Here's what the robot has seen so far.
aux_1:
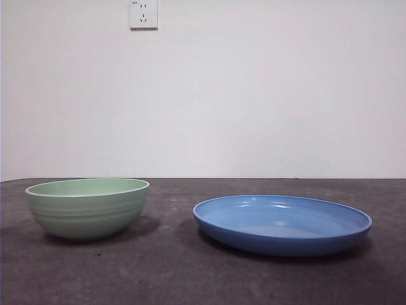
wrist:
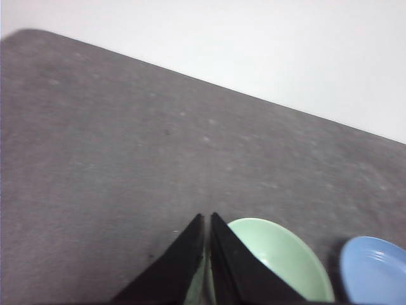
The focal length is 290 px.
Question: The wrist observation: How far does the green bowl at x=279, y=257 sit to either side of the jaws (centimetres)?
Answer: 8.6 to the right

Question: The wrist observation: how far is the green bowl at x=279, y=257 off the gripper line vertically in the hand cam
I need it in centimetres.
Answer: 17.2 down

